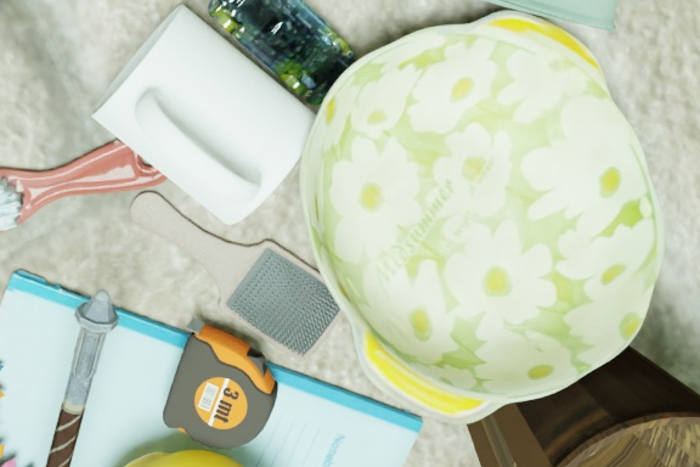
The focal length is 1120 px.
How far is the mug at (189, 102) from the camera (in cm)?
55.6
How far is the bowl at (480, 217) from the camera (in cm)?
57.1
